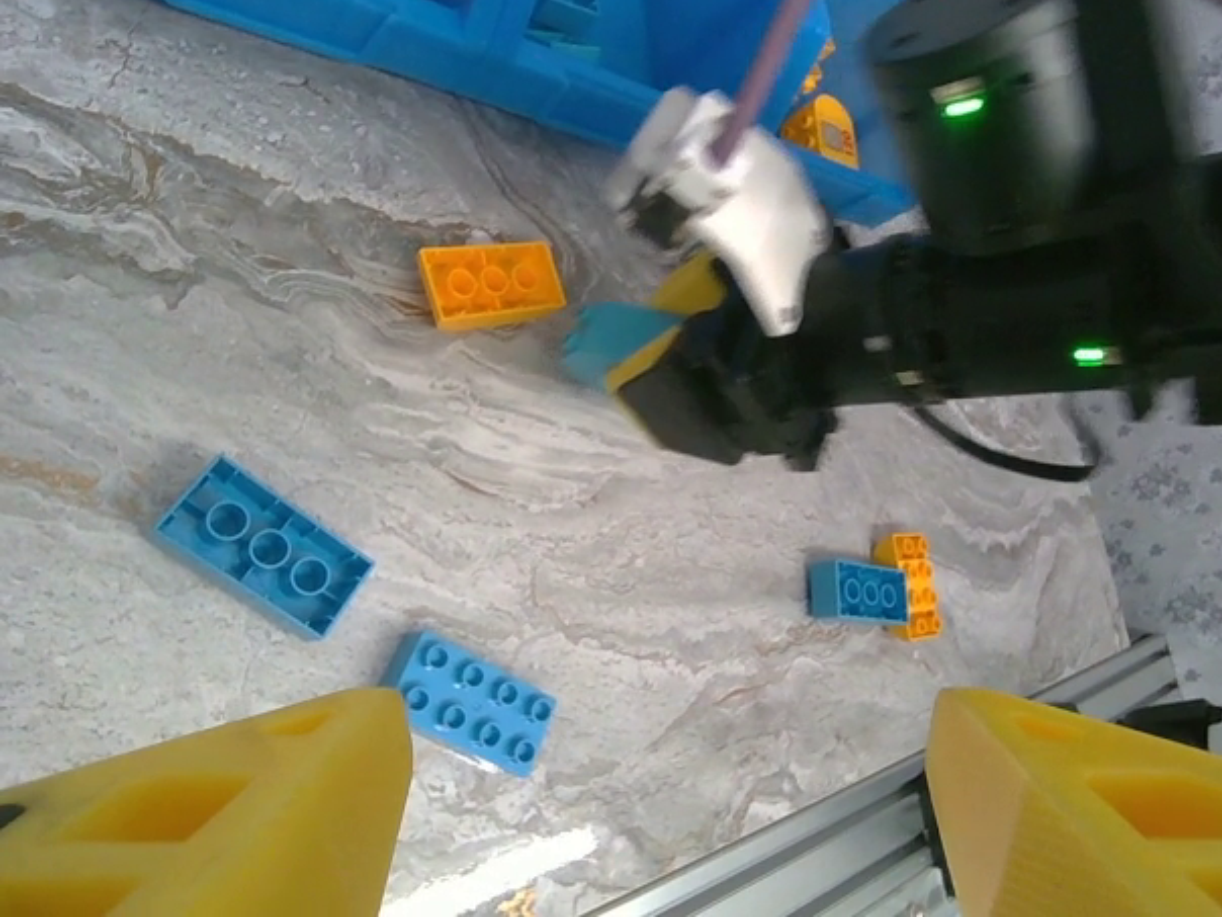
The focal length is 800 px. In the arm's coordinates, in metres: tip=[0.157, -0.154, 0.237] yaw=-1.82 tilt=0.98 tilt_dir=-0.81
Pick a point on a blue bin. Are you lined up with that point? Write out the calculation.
Blue bin: at (466, 57)
Going straight down, the gripper lands at: (244, 714)
Offset right in the picture: about 0.033 m
Offset up in the picture: about 0.260 m
Picture right, in the arm's axes = (cos(yaw), sin(yaw)) = (cos(-1.82), sin(-1.82)) = (-0.247, -0.969)
Picture up, in the arm's axes = (-sin(yaw), cos(yaw)) = (0.969, -0.247)
Move = offset right * picture right + offset up * picture up = 0.033 * (-0.247, -0.969) + 0.260 * (0.969, -0.247) = (0.244, -0.096) m
Goal = tip + move = (0.157, -0.154) + (0.244, -0.096) = (0.401, -0.250) m
Distance to move = sqrt(0.244^2 + (-0.096)^2) = 0.262 m
Lined up (within 0.02 m)? 0.262 >= 0.02, so no
